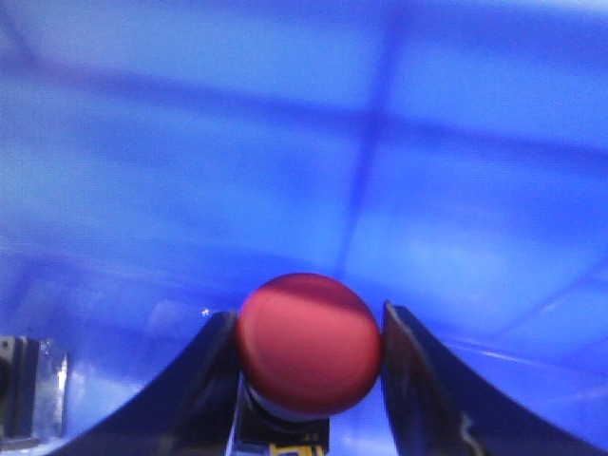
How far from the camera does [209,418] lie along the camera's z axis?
0.278ft

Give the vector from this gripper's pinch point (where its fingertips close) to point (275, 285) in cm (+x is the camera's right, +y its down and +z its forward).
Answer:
(-0.9, -1.5, 0.0)

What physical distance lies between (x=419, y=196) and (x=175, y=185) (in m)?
0.06

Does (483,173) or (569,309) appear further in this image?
(569,309)

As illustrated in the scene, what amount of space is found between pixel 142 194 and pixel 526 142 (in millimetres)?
96

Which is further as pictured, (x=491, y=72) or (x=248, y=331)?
(x=248, y=331)

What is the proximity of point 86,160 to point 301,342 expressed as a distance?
0.07 meters

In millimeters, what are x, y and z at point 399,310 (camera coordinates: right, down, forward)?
(22, 22, 112)

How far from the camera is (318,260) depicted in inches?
5.56

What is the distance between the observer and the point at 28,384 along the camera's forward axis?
162mm

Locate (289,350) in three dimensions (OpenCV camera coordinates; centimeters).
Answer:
(-0.4, 3.1, 10.8)

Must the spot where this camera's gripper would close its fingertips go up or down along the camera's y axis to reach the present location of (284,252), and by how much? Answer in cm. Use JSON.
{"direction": "up", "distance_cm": 2.1}

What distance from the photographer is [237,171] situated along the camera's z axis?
108 millimetres

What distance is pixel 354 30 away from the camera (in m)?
0.07

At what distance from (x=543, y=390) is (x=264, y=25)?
0.17m

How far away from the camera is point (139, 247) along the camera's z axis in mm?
166

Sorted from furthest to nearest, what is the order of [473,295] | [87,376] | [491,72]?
[87,376] > [473,295] > [491,72]

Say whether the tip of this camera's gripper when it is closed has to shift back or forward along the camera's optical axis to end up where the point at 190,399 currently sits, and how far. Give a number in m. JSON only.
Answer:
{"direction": "back", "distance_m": 0.040}

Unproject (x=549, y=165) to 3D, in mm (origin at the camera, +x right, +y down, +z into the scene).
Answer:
(43, -9, 84)

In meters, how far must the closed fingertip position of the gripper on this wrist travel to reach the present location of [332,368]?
0.01

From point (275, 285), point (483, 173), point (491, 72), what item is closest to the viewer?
point (491, 72)

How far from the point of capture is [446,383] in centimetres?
7.9

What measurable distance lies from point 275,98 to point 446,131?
0.102 ft

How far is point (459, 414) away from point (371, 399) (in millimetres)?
113

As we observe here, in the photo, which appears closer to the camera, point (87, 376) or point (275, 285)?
point (275, 285)

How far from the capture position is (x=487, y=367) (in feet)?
0.59

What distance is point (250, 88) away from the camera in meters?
0.08
